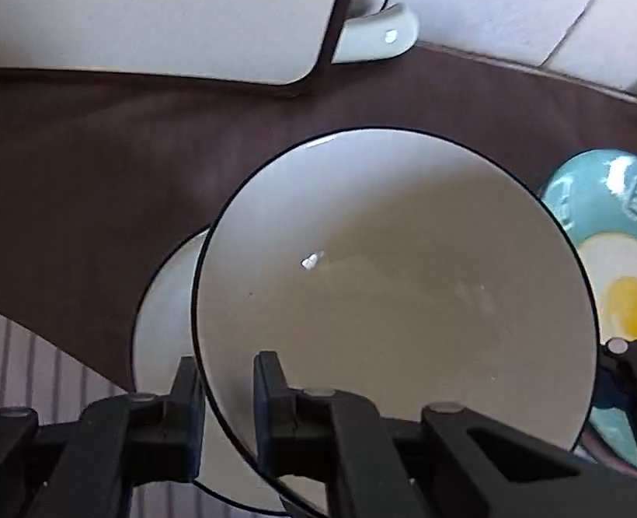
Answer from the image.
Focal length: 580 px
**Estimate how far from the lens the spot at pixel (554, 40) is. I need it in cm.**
40.6 centimetres

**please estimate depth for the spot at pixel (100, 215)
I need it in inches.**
10.8 inches

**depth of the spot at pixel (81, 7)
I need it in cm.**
26.1 centimetres

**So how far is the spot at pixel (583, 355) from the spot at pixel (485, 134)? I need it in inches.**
9.4 inches

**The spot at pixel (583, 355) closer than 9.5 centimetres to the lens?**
nope

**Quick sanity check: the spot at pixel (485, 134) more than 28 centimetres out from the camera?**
yep

